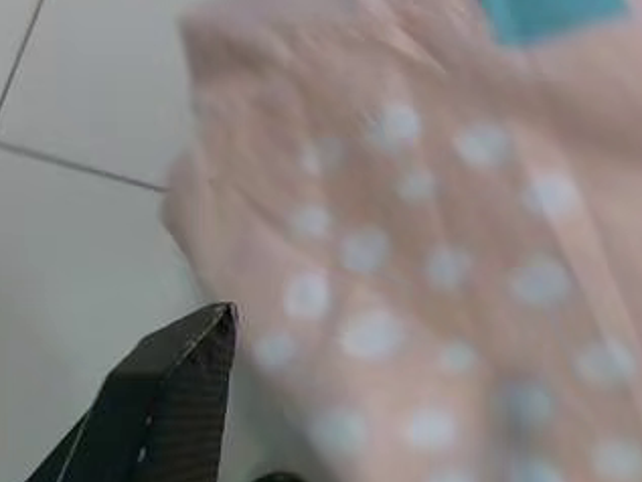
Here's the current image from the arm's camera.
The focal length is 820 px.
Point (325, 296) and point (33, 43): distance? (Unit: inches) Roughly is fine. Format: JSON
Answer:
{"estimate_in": 29}
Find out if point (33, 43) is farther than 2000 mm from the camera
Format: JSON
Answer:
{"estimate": false}
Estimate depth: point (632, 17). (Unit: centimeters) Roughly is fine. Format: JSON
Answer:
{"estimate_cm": 19}
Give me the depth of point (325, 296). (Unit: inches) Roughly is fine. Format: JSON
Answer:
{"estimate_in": 9}
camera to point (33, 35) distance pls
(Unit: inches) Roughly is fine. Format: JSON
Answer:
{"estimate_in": 34}
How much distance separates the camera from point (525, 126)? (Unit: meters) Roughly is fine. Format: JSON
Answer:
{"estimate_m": 0.20}
